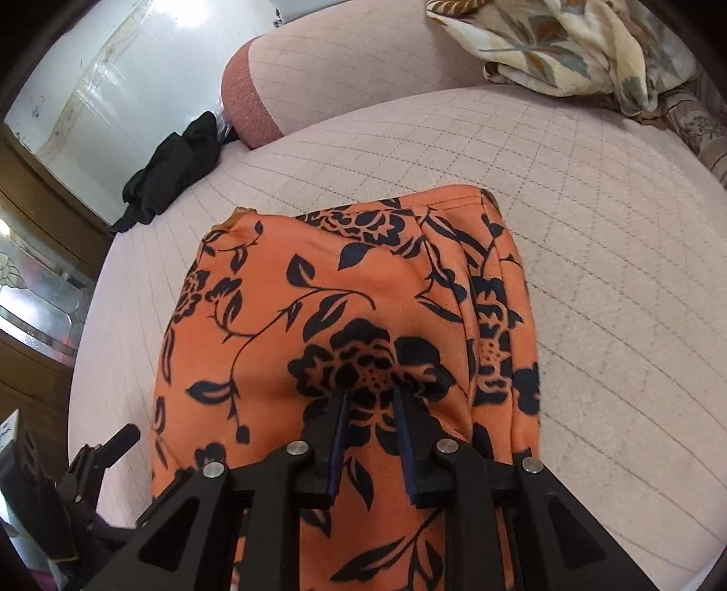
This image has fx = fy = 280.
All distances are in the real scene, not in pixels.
The vector from the point at (265, 209) to the point at (318, 122) has a length of 0.242 m.
From the lens, the point at (133, 342) is about 0.263 m away.
The distance from the camera to the point at (265, 209) exceeds that to the point at (234, 343) by 0.136 m.
For the point at (284, 192) versus the point at (290, 263), closer to the camera is the point at (290, 263).
From the viewpoint of this photo, the point at (450, 372) is 0.111 m away.
The segment joining the point at (133, 342) and the point at (234, 343) has a length of 0.269 m.
distance from the point at (284, 192) to the point at (290, 263) is roughly 0.166 m
